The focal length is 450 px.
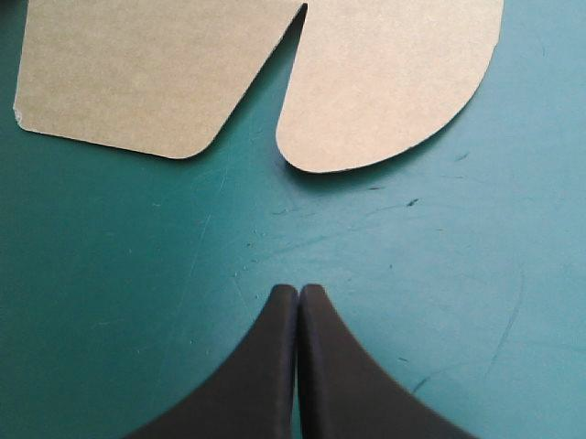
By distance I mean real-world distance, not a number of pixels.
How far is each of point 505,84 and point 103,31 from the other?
220 millimetres

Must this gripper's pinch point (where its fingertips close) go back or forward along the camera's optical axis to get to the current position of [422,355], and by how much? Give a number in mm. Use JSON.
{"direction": "forward", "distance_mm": 67}

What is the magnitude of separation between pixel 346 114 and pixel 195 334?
0.414 ft

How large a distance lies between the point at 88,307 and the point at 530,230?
0.671 ft

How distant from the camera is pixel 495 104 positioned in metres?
0.220

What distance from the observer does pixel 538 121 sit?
215 millimetres

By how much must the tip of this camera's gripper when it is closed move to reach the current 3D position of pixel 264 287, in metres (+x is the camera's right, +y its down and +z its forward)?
(-0.014, 0.009, 0.085)

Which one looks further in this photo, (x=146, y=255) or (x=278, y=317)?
(x=146, y=255)

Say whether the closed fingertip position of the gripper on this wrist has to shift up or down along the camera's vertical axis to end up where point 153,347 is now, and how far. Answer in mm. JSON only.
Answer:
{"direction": "down", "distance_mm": 35}

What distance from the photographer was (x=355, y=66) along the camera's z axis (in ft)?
0.758

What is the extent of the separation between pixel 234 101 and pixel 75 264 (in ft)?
0.371

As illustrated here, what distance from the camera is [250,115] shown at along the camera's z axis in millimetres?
236

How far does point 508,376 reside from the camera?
18.3cm

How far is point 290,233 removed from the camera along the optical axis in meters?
0.214

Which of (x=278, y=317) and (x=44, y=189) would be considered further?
(x=44, y=189)

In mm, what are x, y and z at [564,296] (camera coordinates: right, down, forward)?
(113, 41, 189)

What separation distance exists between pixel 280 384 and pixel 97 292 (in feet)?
0.558

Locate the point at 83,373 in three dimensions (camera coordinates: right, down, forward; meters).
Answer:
(-0.094, 0.079, 0.206)

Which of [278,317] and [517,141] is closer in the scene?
[278,317]

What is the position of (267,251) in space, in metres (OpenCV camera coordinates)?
(-0.011, 0.025, 0.213)

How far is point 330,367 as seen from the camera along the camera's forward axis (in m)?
0.080

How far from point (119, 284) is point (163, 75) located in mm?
113

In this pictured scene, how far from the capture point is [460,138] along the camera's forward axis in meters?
0.217

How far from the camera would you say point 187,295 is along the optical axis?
0.693ft

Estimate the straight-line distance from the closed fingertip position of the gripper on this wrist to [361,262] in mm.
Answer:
88
